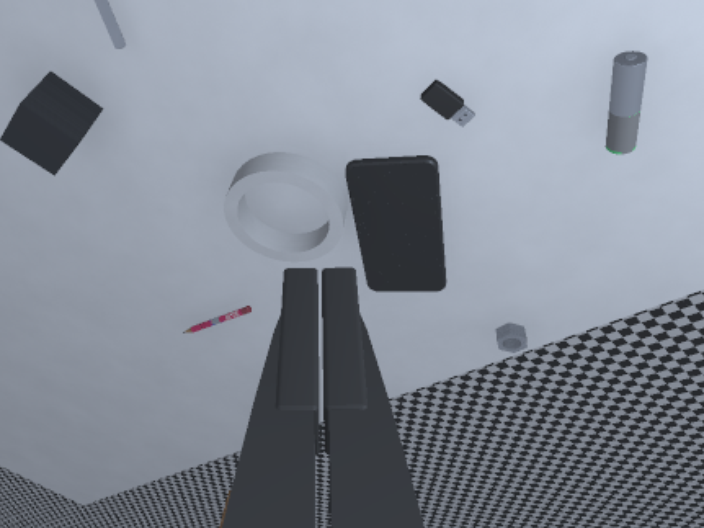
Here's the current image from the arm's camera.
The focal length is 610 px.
Question: Find the depth of the block near x=51, y=123. (in inches) Answer in JSON.
Answer: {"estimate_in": 16.4}

Question: From where this photo was taken, how far away is the phone near x=399, y=223 (inches)? Answer in JSON.
Answer: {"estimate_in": 19.5}

Question: what is distance of the plug near x=446, y=103 to the camera
(in inches) Answer in JSON.
Answer: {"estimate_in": 16.2}

Question: How far does the camera sit from point x=502, y=388 (inches)? Answer in JSON.
Answer: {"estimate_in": 73.1}

